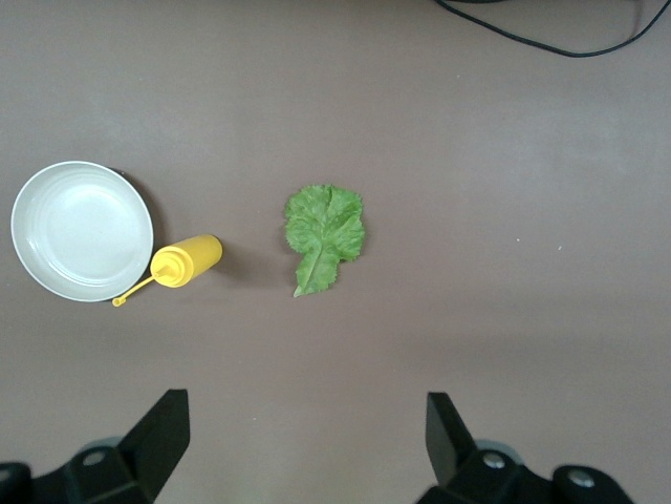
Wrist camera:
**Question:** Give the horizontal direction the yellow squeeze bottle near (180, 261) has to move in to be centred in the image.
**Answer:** Right

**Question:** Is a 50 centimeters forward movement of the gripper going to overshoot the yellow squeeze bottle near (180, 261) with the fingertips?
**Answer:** Yep

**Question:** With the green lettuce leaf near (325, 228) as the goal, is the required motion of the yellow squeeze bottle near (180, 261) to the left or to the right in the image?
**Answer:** Right

